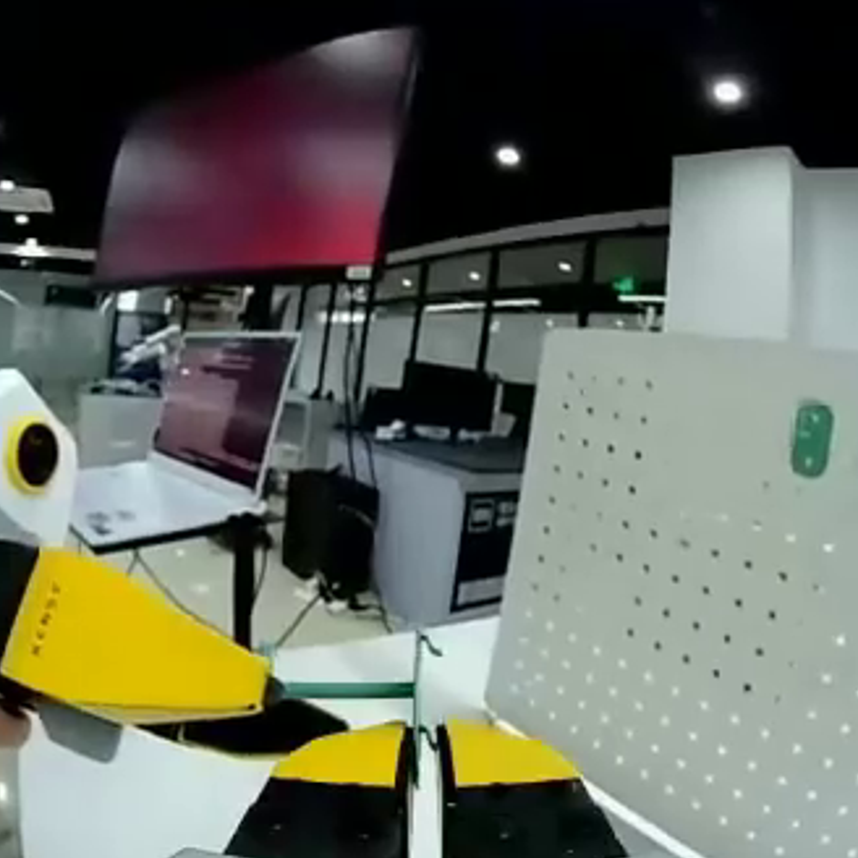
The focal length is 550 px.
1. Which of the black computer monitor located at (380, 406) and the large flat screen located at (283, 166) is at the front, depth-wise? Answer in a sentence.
The large flat screen is closer.
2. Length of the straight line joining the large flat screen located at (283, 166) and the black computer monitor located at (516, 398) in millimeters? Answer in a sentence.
It comes to 3698 mm.
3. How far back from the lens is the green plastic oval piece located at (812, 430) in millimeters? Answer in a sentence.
The camera is 273 mm from the green plastic oval piece located at (812, 430).
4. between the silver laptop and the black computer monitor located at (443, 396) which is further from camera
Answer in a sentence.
It's the black computer monitor.
